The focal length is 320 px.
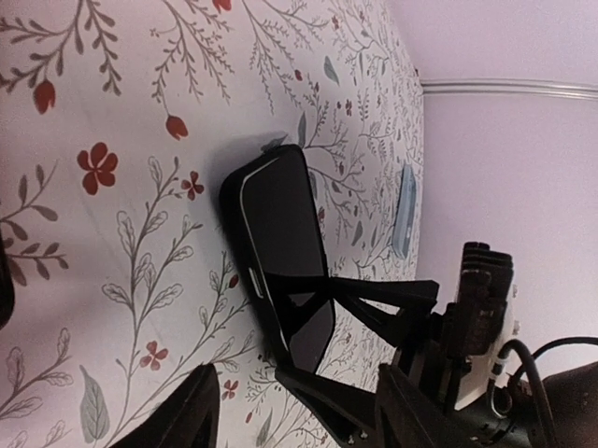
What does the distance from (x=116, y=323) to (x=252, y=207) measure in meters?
0.08

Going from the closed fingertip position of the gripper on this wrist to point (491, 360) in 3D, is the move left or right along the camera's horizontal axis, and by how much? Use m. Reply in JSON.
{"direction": "right", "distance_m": 0.094}

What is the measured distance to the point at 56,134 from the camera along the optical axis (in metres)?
0.08

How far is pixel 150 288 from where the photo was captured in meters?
0.12

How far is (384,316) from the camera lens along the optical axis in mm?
235

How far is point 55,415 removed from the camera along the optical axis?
0.07m

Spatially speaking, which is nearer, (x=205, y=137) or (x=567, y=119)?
(x=205, y=137)

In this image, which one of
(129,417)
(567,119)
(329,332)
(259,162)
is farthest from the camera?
(567,119)

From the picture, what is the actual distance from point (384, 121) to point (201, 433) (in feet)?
1.28

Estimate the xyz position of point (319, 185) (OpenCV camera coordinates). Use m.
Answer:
(0.017, -0.026, 0.236)

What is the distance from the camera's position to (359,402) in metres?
0.15

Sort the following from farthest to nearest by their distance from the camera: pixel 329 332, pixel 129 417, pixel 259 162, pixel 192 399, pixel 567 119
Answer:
1. pixel 567 119
2. pixel 329 332
3. pixel 259 162
4. pixel 129 417
5. pixel 192 399

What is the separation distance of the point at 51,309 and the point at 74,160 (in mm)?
50

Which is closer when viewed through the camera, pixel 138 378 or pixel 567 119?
pixel 138 378

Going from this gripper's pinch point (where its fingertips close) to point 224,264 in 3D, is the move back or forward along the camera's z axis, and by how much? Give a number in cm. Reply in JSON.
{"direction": "forward", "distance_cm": 6.0}

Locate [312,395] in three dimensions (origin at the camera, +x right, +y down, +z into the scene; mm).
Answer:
(9, 99, 162)

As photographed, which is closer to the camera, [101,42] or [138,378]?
[101,42]

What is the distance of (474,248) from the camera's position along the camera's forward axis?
0.13 metres

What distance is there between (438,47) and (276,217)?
597 mm

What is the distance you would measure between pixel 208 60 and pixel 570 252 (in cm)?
82.4

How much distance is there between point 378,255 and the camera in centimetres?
39.9

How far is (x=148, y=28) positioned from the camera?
101 millimetres

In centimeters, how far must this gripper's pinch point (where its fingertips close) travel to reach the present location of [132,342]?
6.7

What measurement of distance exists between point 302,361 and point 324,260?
0.07 metres

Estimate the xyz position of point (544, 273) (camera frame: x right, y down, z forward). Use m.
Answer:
(0.587, 0.129, 0.591)

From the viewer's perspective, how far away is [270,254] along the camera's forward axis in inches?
6.54

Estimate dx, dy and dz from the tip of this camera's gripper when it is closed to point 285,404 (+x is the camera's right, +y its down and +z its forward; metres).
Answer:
(-0.009, 0.090, 0.123)
